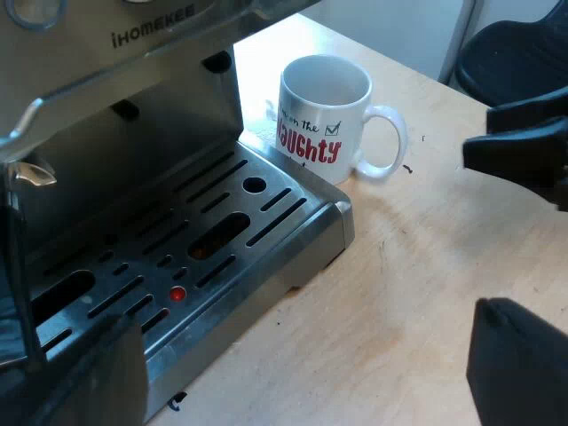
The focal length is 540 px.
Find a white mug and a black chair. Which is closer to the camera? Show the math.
White mug: pixel (321, 115), depth: about 44.5 cm
Black chair: pixel (515, 53), depth: about 104.4 cm
Depths: 44.5 < 104.4
Closer to the camera: white mug
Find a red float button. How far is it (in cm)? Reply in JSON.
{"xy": [177, 294], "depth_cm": 35.1}
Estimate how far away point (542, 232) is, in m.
0.497
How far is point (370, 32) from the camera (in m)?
1.422
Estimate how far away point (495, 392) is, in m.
0.108
